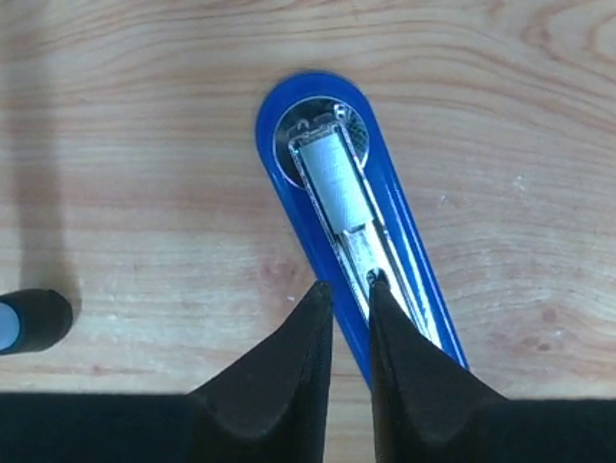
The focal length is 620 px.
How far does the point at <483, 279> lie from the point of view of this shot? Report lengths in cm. 20.4 cm.
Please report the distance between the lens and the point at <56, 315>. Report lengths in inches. 7.8 in from the camera.
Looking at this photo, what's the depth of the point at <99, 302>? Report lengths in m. 0.209 m or so.
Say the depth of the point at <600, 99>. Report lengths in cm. It's about 18.9 cm away.
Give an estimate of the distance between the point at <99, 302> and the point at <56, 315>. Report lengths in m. Roughly 0.014 m in a straight line.
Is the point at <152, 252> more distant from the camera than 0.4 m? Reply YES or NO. NO
